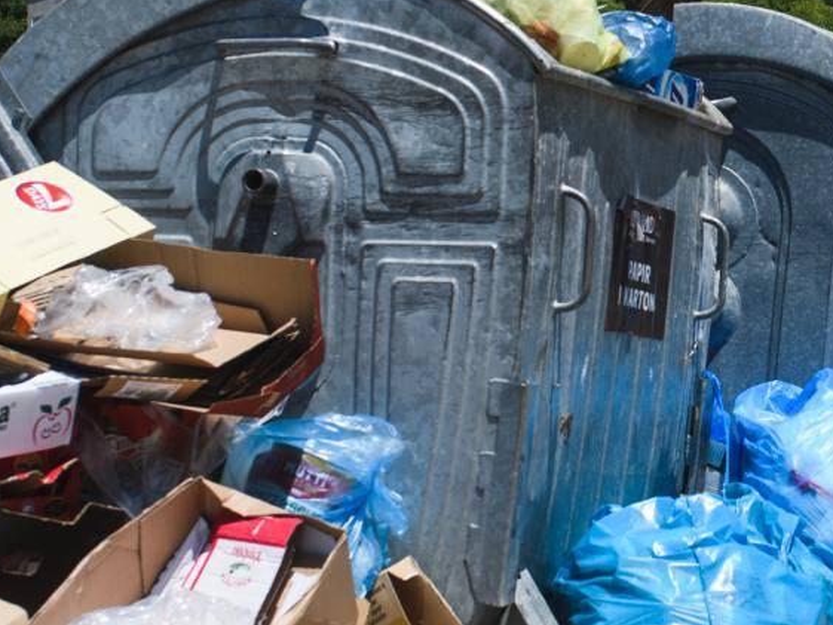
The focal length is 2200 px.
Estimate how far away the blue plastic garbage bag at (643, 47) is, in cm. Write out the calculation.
Edges: (639, 12), (639, 90)
True size ≈ 20.7 cm
Apparent size = 90 − 12 = 78 px
Distance from the camera = focal length × true size / apparent size = 2200 × 20.7 / 78 = 583.8 cm
